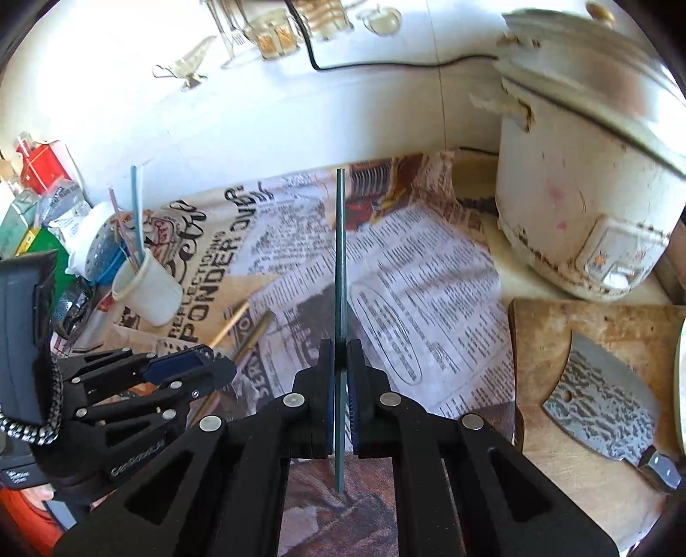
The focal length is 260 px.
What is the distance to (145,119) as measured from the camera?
0.316 metres

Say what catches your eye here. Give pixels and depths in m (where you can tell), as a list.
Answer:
- white cup (148, 287): 0.303 m
- wooden board (558, 326): 0.188 m
- thin dark green straw (340, 257)
- worn white rice cooker (588, 184)
- cleaver (600, 399)

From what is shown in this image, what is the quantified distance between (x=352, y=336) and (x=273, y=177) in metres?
0.290

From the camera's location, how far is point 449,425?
0.221 feet

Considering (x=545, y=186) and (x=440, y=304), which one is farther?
(x=440, y=304)

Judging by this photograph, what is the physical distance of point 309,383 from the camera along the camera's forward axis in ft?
0.290

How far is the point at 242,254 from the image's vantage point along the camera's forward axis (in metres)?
0.389

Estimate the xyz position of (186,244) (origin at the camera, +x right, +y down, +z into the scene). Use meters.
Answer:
(-0.293, -0.076, 0.460)

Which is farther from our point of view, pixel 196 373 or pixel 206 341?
pixel 206 341

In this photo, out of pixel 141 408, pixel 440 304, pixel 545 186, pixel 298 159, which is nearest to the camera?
pixel 141 408

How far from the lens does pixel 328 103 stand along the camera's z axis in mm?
308

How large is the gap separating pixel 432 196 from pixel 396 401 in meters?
0.333

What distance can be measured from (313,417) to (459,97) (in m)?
0.394

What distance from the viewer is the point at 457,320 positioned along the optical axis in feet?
0.799

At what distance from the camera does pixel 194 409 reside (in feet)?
0.831

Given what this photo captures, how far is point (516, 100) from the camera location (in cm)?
14.6

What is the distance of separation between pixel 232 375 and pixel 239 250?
28.0 cm

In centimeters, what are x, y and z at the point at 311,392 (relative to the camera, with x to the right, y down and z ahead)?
(-0.8, 3.7, 8.4)
